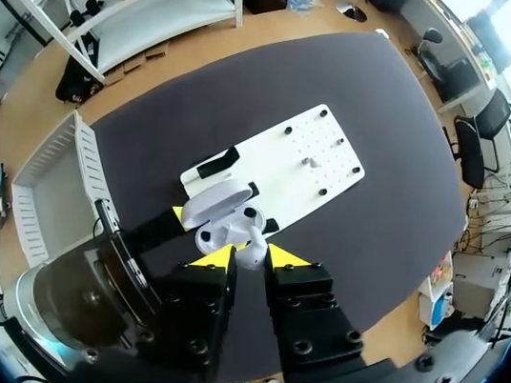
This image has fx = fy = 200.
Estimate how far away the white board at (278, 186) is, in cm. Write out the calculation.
Actual size ≈ 15.6 cm
Endpoints: (252, 137), (296, 220)
Size in the image = √((296 - 252)² + (220 - 137)²) = 94 px
Depth = focal length × actual size / size in the image = 200 × 15.6 / 94 = 33.2 cm
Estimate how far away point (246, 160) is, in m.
0.33
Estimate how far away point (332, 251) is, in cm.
32.5
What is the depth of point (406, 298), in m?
0.32
